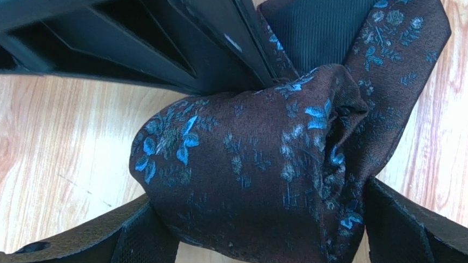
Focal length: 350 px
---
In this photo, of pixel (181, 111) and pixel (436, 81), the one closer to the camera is pixel (181, 111).
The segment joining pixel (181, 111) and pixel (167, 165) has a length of two centimetres.
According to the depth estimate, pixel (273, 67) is thirteen centimetres from the camera.
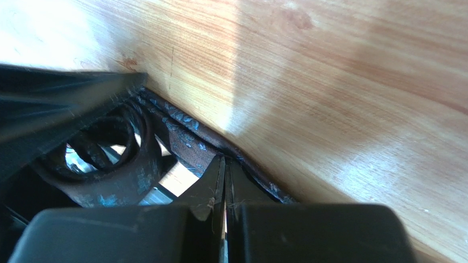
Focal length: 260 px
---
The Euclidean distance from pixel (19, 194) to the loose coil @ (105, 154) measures five centimetres.
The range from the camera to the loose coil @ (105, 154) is sixteen centimetres.
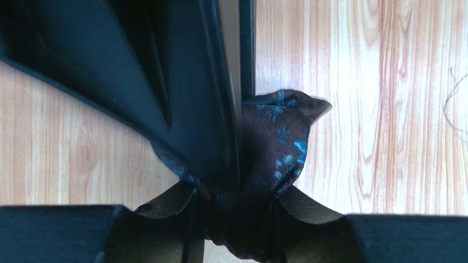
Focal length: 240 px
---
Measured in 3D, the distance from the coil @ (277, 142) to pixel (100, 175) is thirteen centimetres.
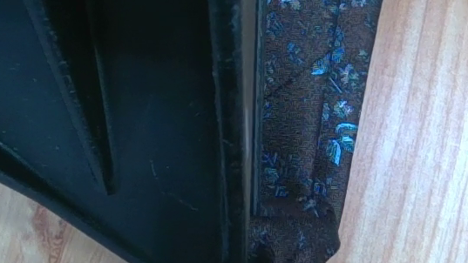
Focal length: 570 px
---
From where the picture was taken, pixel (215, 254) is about ten centimetres away.
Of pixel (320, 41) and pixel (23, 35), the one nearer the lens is pixel (23, 35).
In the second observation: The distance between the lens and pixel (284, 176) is thirteen centimetres.
